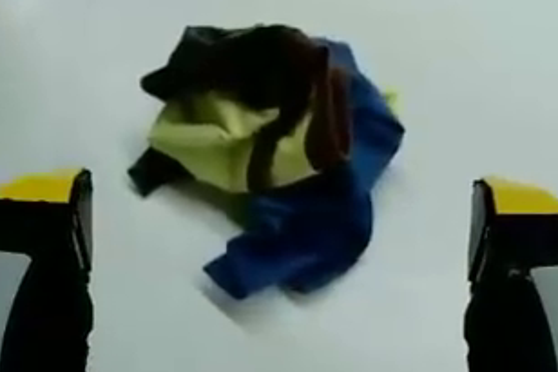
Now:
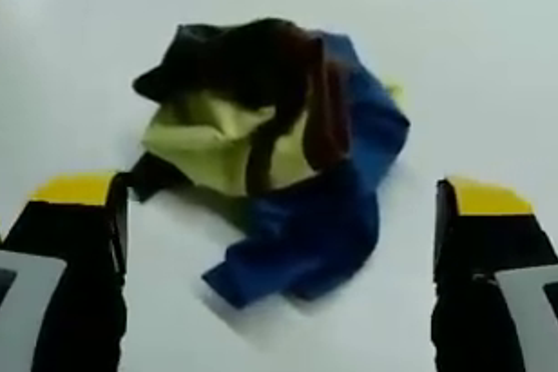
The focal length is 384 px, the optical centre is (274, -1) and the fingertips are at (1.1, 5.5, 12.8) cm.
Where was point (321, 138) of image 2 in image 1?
[324, 140]
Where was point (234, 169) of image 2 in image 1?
[237, 167]
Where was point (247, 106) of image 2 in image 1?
[251, 107]
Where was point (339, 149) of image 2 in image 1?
[340, 151]
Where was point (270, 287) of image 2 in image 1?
[268, 280]
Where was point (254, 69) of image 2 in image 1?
[264, 73]
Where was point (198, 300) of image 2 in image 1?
[198, 291]
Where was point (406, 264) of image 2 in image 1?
[399, 262]
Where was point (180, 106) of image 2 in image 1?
[186, 105]
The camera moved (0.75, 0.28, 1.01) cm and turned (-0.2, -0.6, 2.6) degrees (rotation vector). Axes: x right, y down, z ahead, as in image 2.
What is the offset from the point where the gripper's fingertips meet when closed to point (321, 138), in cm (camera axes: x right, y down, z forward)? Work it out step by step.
In image 1: (324, 140)
Lens distortion: small
Without the rotation = (324, 140) rotated by (0.2, 0.6, -2.6) degrees = (334, 136)
Disparity in x = 334 − 321 = 13 px
Pixels from centre = 334 − 274 = 60 px
Depth = (focal length × move right − pixels from centre × move ahead) / disparity = (384 × 0.75 − 60 × 1.01) / 13 = (288 − 60.6) / 13 = 227.4 / 13 = 17.5 cm
Right of the camera ≈ 2.3 cm
Down from the camera ≈ 6.6 cm
From the fingertips = (right, down, depth) − fingertips = (2.3, 6.6, 17.5) − (1.1, 5.5, 12.8) = (1.2, 1.1, 4.7) cm
Between the fingers? no
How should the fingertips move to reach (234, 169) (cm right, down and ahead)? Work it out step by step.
In image 1: (237, 167)
Lens distortion: large, but it mostly cancels out here
Without the rotation = (237, 167) rotated by (0.2, 0.6, -2.6) degrees = (249, 167)
Disparity in x = 249 − 234 = 15 px
Pixels from centre = 249 − 274 = -25 px
Depth = (focal length × move right − pixels from centre × move ahead) / disparity = (384 × 0.75 − (-25) × 1.01) / 15 = (288 − (-25.25)) / 15 = 313.25 / 15 = 20.9 cm
Right of the camera ≈ -2.3 cm
Down from the camera ≈ 9.9 cm
From the fingertips = (right, down, depth) − fingertips = (-2.3, 9.9, 20.9) − (1.1, 5.5, 12.8) = (-3.4, 4.4, 8.1) cm
Between the fingers? no
